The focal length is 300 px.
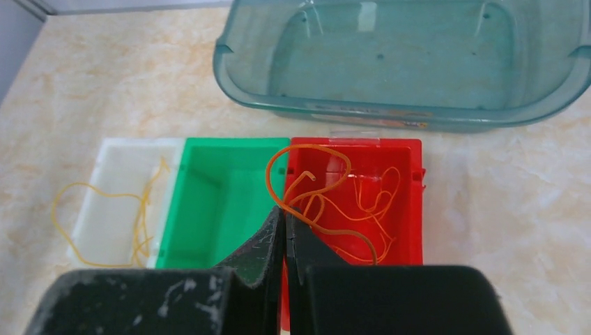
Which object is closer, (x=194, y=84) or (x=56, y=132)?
(x=194, y=84)

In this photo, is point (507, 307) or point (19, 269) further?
point (19, 269)

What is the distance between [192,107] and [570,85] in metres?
0.430

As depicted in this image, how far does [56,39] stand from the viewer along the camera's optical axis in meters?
0.604

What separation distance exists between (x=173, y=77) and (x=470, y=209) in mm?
453

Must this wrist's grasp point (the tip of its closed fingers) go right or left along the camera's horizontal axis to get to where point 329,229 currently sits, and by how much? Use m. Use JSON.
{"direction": "right", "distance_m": 0.041}

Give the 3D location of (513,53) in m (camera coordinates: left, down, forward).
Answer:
(-0.251, -0.133, 0.342)

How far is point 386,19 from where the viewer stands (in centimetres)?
40.4

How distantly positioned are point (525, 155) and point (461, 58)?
0.441 ft

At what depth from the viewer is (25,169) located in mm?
505

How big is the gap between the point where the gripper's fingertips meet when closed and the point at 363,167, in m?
0.187

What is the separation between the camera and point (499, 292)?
276mm

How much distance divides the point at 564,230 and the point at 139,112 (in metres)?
0.555

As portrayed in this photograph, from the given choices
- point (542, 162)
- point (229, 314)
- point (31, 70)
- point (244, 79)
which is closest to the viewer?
point (229, 314)

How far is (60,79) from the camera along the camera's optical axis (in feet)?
1.824

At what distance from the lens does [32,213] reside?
0.468 metres

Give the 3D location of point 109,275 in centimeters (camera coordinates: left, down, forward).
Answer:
(2.1, 1.2, 3.3)

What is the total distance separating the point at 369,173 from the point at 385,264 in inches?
3.76

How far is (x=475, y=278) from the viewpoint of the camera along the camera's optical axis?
0.110 feet

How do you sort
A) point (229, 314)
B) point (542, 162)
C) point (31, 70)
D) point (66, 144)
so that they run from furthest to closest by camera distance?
point (31, 70)
point (66, 144)
point (542, 162)
point (229, 314)

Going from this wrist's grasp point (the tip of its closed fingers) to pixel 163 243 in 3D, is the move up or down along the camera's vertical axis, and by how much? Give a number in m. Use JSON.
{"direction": "down", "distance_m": 0.053}

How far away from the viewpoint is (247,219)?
364 millimetres

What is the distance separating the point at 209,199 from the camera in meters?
0.357

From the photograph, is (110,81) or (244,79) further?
(110,81)

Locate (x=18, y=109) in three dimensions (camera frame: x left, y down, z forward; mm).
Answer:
(524, -114, 563)

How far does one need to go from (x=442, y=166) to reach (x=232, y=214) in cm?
24.8

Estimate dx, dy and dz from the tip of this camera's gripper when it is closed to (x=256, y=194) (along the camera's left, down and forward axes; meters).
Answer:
(0.044, 0.010, 0.222)
